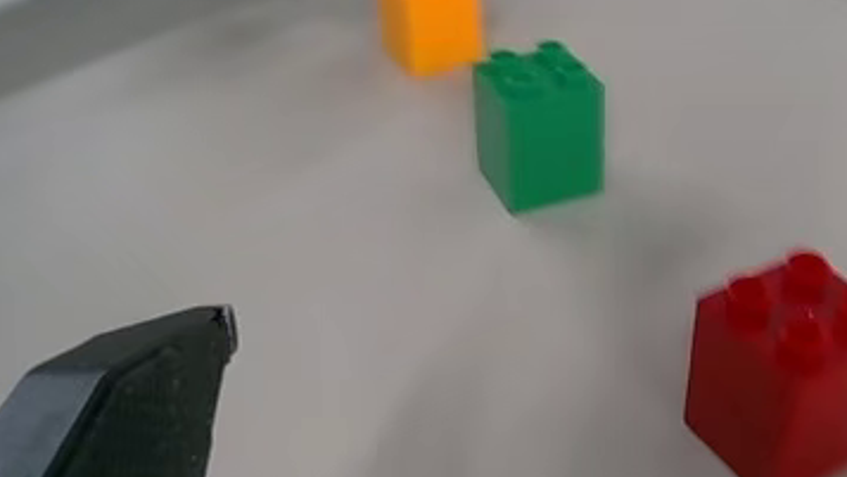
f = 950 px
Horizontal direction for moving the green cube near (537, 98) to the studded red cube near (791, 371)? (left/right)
right

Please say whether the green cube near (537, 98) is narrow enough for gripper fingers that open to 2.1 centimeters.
no

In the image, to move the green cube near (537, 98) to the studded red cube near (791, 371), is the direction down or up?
down

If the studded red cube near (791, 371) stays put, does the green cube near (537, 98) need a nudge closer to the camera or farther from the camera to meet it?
closer

